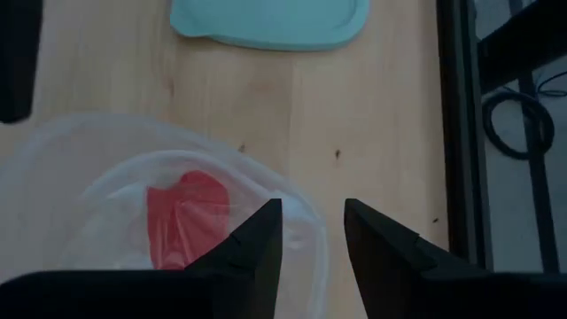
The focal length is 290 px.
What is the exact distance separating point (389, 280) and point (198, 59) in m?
0.198

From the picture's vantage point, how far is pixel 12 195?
0.592 feet

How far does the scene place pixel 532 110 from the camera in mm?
1113

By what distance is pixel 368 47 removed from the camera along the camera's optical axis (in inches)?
9.19

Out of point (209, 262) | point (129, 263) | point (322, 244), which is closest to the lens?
point (209, 262)

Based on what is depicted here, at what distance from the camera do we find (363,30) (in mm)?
235

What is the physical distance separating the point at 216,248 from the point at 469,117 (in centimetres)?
22.3

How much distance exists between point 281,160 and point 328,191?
41mm

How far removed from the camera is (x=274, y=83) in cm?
21.7

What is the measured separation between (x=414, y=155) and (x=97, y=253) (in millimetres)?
230

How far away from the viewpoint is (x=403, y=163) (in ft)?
0.727

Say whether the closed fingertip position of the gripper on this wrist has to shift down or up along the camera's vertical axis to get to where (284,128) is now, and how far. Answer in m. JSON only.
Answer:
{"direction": "up", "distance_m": 0.043}

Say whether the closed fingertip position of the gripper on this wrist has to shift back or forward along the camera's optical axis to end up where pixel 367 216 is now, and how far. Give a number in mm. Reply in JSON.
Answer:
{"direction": "back", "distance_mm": 22}

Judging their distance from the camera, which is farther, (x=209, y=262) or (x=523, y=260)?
(x=523, y=260)

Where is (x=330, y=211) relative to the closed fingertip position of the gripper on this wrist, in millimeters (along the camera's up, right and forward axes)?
(-17, 21, 98)

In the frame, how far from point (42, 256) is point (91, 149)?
0.234 feet

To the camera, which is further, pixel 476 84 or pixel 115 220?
pixel 476 84

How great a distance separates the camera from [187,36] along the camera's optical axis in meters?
0.212

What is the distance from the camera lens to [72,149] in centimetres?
18.9

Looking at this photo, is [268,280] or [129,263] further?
[129,263]

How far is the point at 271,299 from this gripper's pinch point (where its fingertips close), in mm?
38

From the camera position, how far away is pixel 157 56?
0.683ft

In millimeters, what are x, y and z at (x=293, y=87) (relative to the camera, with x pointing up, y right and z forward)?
(56, 6, 219)

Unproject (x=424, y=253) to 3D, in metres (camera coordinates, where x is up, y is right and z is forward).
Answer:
(-0.021, 0.031, 0.065)

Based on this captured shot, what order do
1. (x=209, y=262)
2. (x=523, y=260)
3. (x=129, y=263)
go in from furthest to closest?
(x=523, y=260), (x=129, y=263), (x=209, y=262)

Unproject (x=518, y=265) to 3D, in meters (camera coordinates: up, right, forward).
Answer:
(-0.366, 0.821, 1.009)

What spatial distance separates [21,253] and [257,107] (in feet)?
0.574
